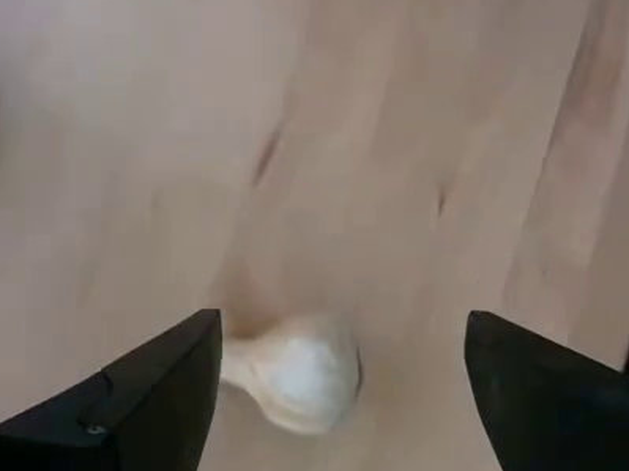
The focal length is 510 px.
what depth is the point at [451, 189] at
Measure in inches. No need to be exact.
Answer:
10 inches
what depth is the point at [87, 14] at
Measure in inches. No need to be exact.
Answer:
8 inches
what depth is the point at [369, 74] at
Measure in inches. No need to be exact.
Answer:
10 inches
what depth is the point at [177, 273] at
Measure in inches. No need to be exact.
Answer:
8 inches
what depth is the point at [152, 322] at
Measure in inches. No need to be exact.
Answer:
8 inches
